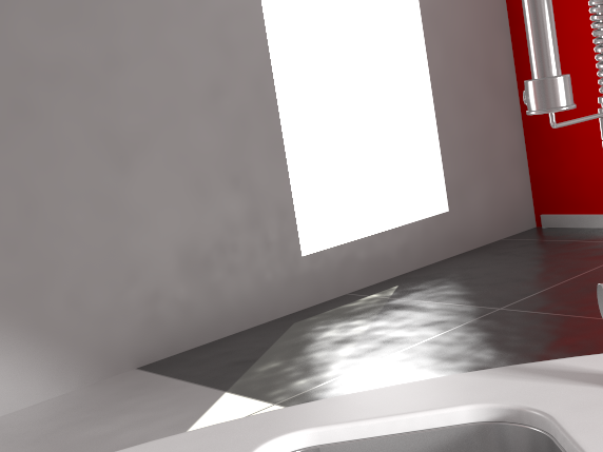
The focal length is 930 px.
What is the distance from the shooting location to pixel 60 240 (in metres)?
4.40

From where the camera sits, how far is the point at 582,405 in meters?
1.00

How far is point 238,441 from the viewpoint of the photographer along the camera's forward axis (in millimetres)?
1034

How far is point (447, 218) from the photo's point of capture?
20.4 feet

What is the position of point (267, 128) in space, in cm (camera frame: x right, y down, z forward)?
(-19, -55, 523)

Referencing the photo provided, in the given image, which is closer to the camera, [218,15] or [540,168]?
[218,15]

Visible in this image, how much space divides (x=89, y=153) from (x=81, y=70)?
41cm

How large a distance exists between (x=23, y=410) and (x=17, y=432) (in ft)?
1.01

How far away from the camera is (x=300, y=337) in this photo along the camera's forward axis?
15.8 ft

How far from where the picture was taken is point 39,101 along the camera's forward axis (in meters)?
4.32

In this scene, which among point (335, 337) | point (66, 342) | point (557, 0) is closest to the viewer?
point (66, 342)

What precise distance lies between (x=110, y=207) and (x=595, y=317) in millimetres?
2347

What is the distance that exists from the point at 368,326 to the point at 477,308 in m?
0.56

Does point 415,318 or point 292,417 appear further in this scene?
point 415,318

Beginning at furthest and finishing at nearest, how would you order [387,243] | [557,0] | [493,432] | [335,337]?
[557,0] → [387,243] → [335,337] → [493,432]

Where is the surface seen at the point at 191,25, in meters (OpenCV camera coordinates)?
(-0.58, -1.06, 4.88)

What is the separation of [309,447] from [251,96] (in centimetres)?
422

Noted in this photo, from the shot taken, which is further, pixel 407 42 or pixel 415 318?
pixel 407 42

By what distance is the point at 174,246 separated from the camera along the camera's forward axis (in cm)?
483

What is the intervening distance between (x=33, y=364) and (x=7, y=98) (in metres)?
1.24

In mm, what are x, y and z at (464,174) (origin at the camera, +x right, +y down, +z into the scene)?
(1082, -347, 6337)

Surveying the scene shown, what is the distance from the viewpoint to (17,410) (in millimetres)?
4269

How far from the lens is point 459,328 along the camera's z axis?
457cm
